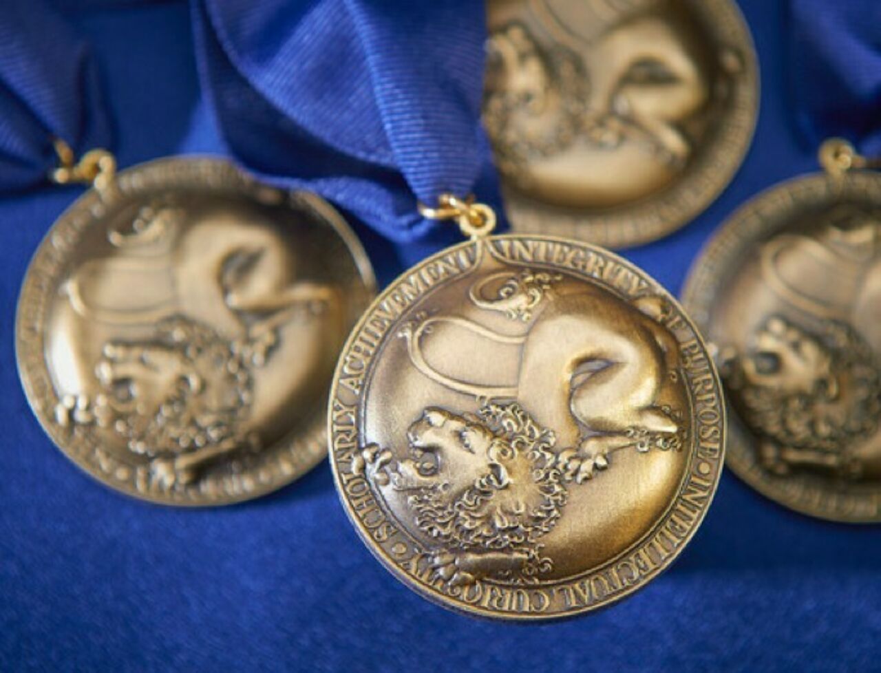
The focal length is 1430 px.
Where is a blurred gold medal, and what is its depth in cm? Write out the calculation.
Position in the image: (188, 329)
Edge pixels: (138, 495), (235, 170)
Size in pixels = sqrt((235 - 138)**2 + (495 - 170)**2) = 339 px
Actual size ~ 6.7 cm
Distance = focal length * actual size / size in pixels = 1430 * 6.7 / 339 = 28.3 cm
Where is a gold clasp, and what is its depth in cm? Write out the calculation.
Position in the image: (462, 214)
Edge pixels: (420, 201), (495, 223)
Size in pixels = sqrt((495 - 420)**2 + (223 - 201)**2) = 78 px
Actual size ~ 1.5 cm
Distance = focal length * actual size / size in pixels = 1430 * 1.5 / 78 = 27.5 cm
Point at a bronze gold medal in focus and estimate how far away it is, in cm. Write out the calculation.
Position in the image: (526, 424)
Edge pixels: (396, 283), (656, 572)
Size in pixels = sqrt((656 - 396)**2 + (572 - 283)**2) = 389 px
Actual size ~ 6.8 cm
Distance = focal length * actual size / size in pixels = 1430 * 6.8 / 389 = 25.0 cm
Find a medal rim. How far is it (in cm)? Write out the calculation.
Position in the image: (609, 563)
Edge pixels: (330, 415), (718, 482)
Size in pixels = sqrt((718 - 330)**2 + (482 - 415)**2) = 394 px
Actual size ~ 6.8 cm
Distance = focal length * actual size / size in pixels = 1430 * 6.8 / 394 = 24.7 cm
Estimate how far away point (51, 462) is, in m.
0.290
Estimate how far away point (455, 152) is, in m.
0.282
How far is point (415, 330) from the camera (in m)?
0.256
